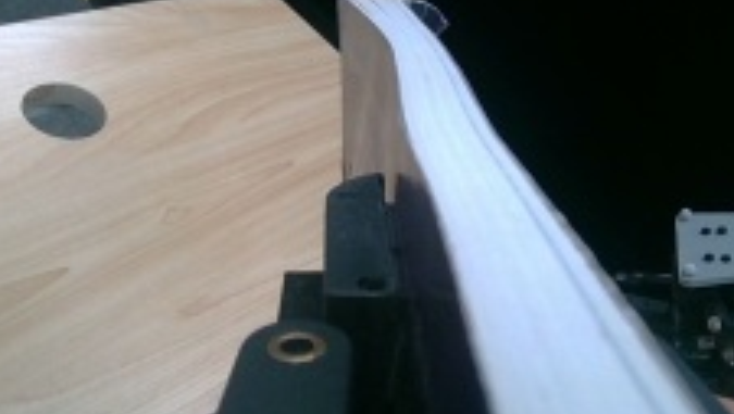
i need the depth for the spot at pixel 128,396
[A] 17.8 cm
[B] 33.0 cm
[B]
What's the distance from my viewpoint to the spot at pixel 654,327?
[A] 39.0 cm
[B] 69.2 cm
[A]
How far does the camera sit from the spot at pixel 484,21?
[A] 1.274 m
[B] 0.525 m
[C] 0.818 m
[A]
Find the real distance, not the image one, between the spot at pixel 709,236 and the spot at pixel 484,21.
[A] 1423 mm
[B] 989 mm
[B]
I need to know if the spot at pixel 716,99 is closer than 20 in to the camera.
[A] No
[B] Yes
[A]
